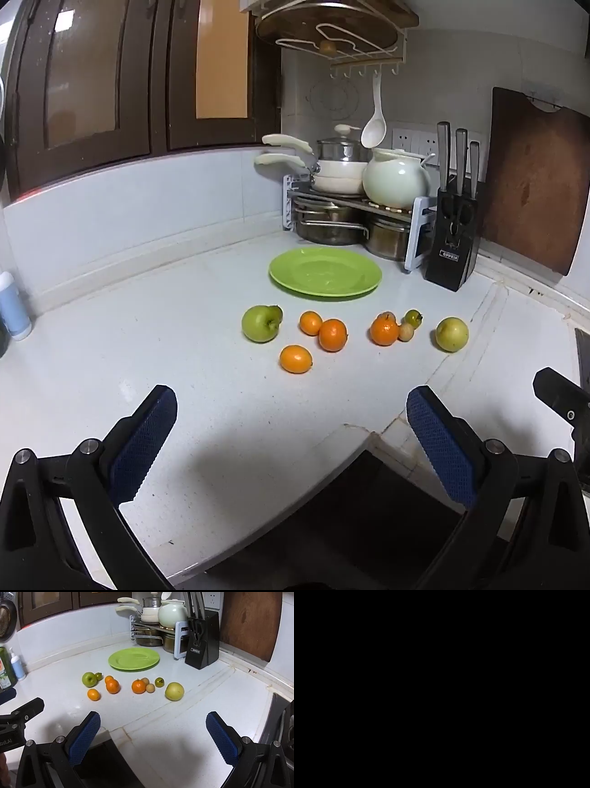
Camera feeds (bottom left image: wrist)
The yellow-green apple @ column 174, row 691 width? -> 2.0in
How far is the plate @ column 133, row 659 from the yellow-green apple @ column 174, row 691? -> 11.7in
